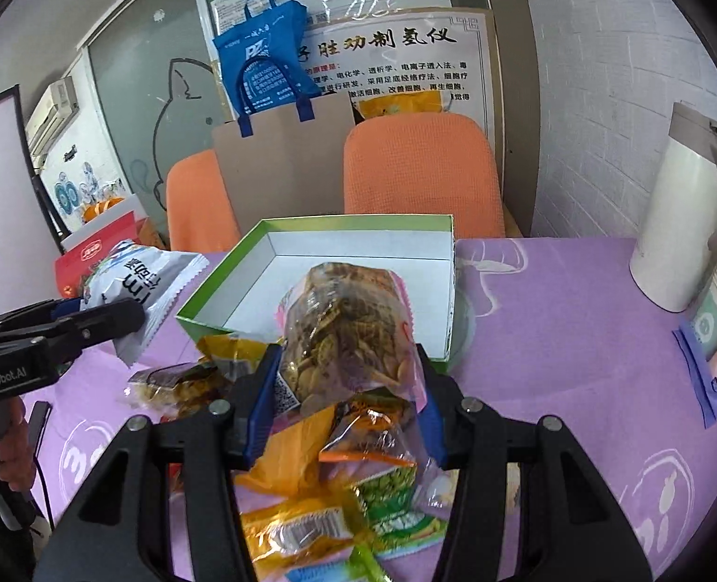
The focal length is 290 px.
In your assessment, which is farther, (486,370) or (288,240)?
(288,240)

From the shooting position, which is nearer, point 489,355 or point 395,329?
point 395,329

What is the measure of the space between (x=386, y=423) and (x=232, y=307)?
0.857 feet

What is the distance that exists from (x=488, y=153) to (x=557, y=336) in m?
0.469

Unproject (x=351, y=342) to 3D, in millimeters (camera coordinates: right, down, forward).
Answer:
(-2, 18, 99)

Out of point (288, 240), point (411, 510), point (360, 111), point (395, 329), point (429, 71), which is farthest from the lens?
point (360, 111)

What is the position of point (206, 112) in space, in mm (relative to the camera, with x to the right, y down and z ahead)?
(-612, -723, 883)

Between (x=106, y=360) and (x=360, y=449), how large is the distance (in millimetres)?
423

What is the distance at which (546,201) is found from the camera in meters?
0.790

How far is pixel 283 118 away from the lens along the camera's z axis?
639 millimetres

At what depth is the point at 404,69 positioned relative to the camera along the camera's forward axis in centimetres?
68.7

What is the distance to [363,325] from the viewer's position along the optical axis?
10.2 centimetres

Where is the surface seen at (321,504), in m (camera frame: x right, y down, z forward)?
(-0.021, 0.137, 0.146)

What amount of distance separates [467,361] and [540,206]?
0.884 meters

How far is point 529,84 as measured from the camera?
24.14 inches

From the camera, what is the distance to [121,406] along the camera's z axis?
256mm

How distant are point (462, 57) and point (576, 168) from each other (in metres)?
0.471

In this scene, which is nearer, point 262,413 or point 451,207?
point 262,413

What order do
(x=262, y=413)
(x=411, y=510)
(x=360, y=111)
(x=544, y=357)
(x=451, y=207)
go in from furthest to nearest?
1. (x=360, y=111)
2. (x=451, y=207)
3. (x=544, y=357)
4. (x=411, y=510)
5. (x=262, y=413)

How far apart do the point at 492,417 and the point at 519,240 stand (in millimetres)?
384

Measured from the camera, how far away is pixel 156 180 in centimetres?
112.9

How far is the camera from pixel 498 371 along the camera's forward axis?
0.240m

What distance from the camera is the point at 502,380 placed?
0.762ft
